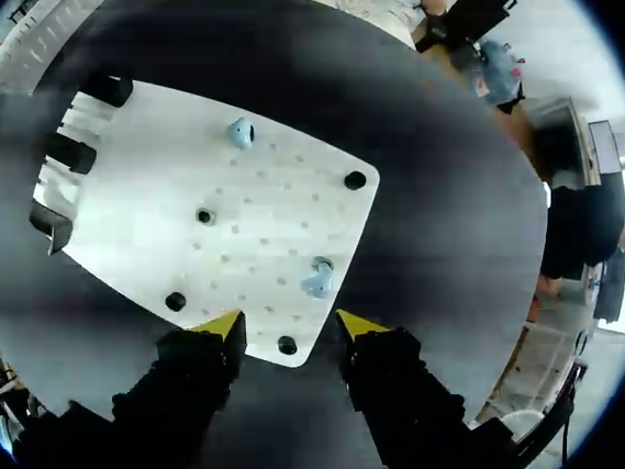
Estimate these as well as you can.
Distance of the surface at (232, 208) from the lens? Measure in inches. 5.6
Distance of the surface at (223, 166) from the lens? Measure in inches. 5.5
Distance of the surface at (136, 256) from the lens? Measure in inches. 5.0
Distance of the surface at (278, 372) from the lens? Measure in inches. 6.1
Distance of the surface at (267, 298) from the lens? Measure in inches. 5.8
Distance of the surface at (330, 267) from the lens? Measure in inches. 5.6
